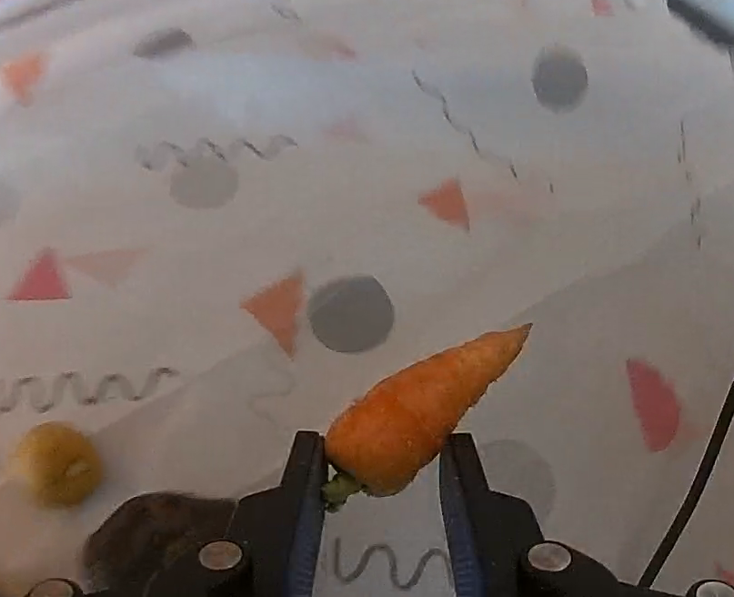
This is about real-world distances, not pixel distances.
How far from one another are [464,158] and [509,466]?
0.479ft

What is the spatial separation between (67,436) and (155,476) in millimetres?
31

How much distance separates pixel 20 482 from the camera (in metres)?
0.156

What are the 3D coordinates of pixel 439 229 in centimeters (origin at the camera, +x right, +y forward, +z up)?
(3.0, 23.1, 2.9)

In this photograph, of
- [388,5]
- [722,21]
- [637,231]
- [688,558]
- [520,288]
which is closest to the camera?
[688,558]

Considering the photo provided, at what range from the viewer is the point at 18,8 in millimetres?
273

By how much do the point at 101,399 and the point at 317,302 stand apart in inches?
3.40

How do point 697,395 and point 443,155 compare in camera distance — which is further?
point 443,155

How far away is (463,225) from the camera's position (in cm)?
23.3

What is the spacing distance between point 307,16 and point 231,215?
13.7 centimetres

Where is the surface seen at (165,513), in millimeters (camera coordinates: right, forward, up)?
(-55, 137, -58)

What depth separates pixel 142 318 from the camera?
0.643ft

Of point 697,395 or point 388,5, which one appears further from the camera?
point 388,5

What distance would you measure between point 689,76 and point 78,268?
336 mm

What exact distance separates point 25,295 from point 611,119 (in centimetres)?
29.7

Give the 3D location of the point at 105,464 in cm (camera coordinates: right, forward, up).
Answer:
(-8.6, 16.4, -5.4)

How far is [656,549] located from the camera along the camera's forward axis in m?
0.162

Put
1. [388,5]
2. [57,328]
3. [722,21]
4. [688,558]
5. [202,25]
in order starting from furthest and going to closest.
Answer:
[722,21], [388,5], [202,25], [57,328], [688,558]

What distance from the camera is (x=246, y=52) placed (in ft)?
0.852

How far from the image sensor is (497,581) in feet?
0.241

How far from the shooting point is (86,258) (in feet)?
0.680

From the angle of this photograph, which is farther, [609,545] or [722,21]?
[722,21]

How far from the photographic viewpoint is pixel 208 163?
0.789 ft
